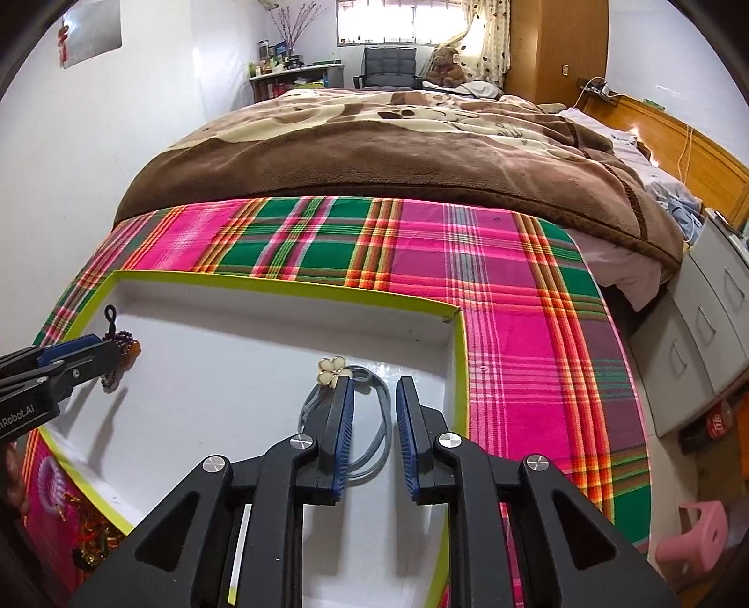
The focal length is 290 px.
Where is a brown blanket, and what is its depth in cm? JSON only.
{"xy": [412, 144], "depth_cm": 57.5}
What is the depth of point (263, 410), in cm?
13.6
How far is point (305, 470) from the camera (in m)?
0.070
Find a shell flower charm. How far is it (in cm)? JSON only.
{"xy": [331, 368], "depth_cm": 13.6}
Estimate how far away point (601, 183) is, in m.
0.519
